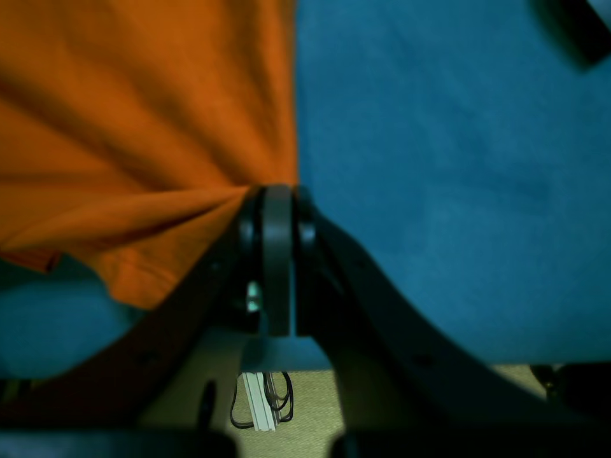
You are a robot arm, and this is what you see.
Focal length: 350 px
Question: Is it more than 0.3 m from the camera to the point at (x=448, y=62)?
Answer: No.

